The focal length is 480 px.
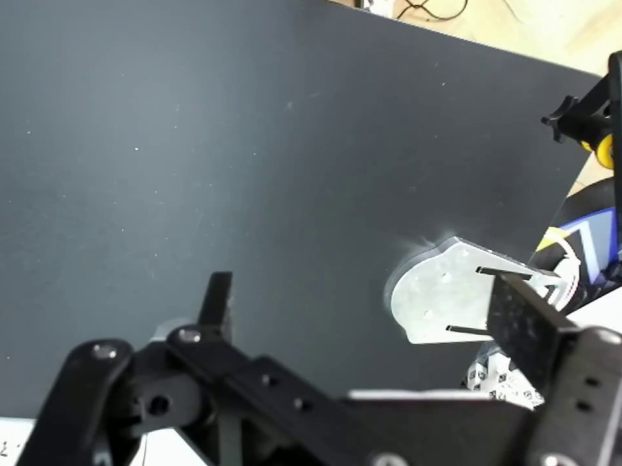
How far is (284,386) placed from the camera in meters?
0.089

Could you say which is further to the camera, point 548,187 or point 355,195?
point 548,187

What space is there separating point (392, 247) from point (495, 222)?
15.9cm

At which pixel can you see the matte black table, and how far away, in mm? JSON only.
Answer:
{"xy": [170, 175], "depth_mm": 590}

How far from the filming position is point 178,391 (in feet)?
0.365

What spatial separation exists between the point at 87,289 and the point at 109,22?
353 mm

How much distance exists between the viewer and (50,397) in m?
0.089

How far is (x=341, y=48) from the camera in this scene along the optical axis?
0.560m

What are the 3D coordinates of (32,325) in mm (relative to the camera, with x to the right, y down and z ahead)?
(-398, 133, 652)

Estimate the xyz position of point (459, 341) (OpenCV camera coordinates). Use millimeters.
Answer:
(249, 184, 825)

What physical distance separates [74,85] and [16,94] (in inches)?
2.55

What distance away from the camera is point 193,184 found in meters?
0.602

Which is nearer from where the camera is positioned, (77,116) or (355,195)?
(77,116)

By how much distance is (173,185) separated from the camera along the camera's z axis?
0.597 m

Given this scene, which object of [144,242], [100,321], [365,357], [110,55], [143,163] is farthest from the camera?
[365,357]

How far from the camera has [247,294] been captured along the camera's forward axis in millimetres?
702

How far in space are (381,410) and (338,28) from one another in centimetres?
52.9

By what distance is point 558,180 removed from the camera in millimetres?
716
